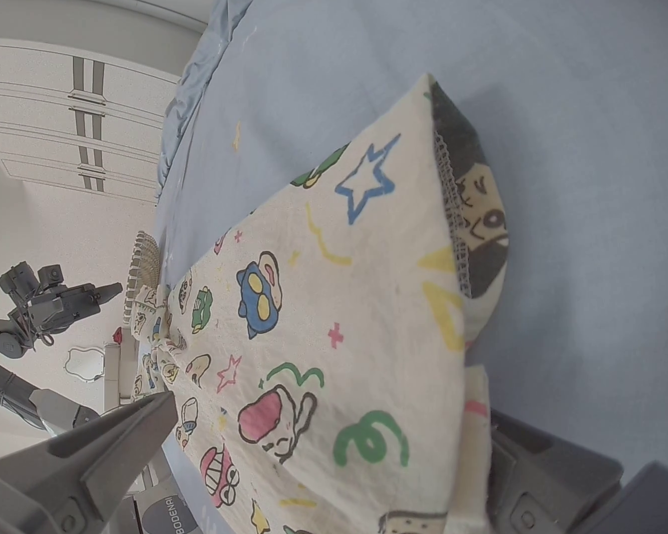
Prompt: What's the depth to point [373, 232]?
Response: 7.3 cm

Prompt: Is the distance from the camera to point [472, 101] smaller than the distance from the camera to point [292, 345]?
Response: Yes

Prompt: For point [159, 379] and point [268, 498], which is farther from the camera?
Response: Point [159, 379]

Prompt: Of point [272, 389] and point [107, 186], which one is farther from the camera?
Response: Point [107, 186]

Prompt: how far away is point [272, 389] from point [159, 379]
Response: 29.6 cm

